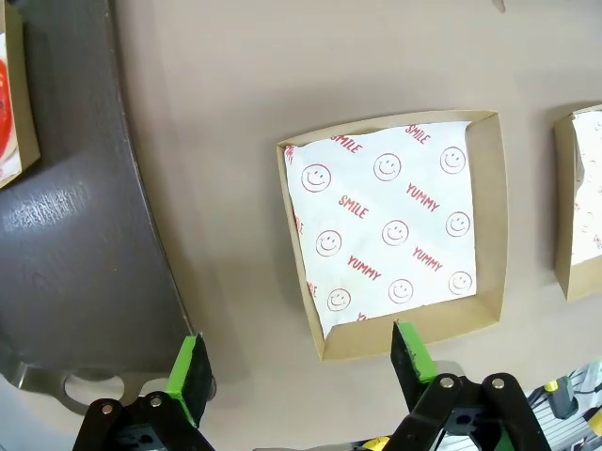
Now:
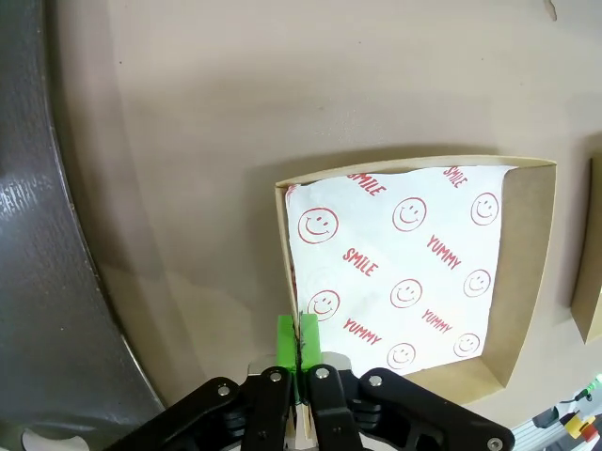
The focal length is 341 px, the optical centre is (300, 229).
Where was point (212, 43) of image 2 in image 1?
[230, 58]
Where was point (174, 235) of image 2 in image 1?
[207, 192]
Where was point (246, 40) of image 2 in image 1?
[253, 55]
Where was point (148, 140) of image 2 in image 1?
[188, 125]
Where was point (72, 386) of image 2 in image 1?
[119, 324]
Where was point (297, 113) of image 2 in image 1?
[290, 103]
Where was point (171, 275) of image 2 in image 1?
[204, 223]
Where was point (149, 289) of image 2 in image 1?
[187, 235]
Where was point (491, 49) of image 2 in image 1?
[440, 43]
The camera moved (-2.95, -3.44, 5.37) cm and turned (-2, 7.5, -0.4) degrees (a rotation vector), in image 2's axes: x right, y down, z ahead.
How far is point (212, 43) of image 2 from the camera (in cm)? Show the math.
In image 1: (230, 58)
Lens distortion: too large to triangulate
Estimated depth ~ 12.4 cm
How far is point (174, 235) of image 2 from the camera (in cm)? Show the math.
In image 1: (207, 192)
Lens distortion: small
Without the rotation = (207, 192) rotated by (2, -7.5, 0.4) degrees = (157, 177)
Parallax in y = 177 - 235 = -58 px
Pixels from centre = 177 - 229 = -52 px
Depth = (focal length * move down - pixels from centre * move ahead) / parallax = (341 * (-3.44) - (-52) * 5.37) / (-58) = (-1173.04 - (-279.24)) / (-58) = -893.8 / (-58) = 15.4 cm
